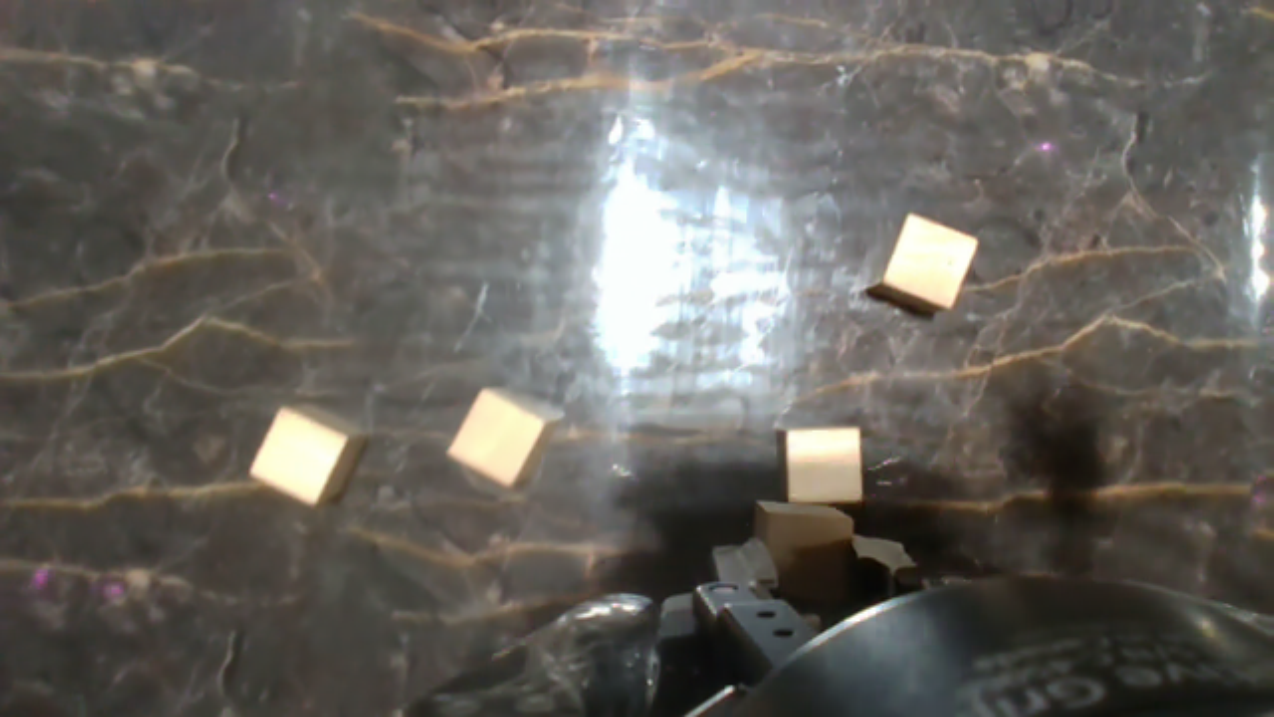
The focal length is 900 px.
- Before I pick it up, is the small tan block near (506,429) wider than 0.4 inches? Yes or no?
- Yes.
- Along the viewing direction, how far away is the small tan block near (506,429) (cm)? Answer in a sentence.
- The z-distance from the camera to the small tan block near (506,429) is 23.9 centimetres.
